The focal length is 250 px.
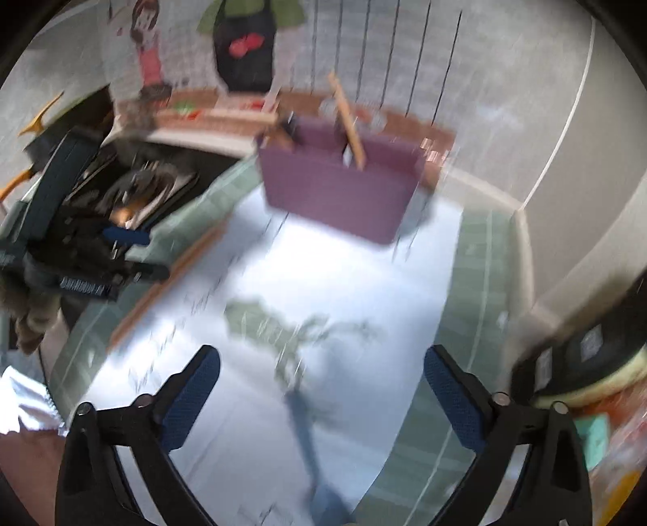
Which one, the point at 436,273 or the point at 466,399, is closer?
the point at 466,399

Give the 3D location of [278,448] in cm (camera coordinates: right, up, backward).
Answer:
(-3.7, -14.6, -16.9)

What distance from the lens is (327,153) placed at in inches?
11.37

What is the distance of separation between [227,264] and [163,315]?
0.096 meters

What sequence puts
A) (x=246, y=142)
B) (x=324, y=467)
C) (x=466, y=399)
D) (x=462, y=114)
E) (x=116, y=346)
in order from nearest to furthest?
(x=466, y=399)
(x=324, y=467)
(x=116, y=346)
(x=462, y=114)
(x=246, y=142)

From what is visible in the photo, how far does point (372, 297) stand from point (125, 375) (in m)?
0.285

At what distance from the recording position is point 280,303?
250 mm

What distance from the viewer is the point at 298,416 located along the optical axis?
18.7 centimetres

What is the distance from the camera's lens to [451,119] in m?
0.264

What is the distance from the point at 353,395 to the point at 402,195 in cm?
19.1

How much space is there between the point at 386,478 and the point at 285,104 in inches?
21.28

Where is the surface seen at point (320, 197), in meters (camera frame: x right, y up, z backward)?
(-0.002, 0.085, -0.265)

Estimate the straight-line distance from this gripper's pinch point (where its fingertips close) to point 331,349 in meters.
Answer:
0.102

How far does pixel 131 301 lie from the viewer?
232 millimetres

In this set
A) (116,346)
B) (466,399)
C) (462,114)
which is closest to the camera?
(466,399)

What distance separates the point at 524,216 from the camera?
0.277 metres

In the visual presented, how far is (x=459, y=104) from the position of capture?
0.789 feet

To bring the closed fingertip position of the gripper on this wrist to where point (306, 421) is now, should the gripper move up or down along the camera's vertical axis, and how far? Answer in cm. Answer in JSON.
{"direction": "down", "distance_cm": 8.8}

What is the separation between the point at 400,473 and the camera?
15.4cm

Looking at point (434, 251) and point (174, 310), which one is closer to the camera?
point (174, 310)

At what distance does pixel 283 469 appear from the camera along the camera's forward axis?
6.26 inches

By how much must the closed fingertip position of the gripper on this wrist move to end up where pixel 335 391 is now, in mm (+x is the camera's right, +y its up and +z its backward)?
(11, -66, -73)

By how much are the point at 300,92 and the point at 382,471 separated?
517mm

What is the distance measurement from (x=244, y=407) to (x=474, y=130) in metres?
0.429

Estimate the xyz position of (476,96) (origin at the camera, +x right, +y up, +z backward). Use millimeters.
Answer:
(204, 235, -217)

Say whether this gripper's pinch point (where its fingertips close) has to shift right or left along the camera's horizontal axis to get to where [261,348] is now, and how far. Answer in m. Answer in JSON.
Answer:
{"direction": "left", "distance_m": 0.059}

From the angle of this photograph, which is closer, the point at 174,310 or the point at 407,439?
the point at 407,439
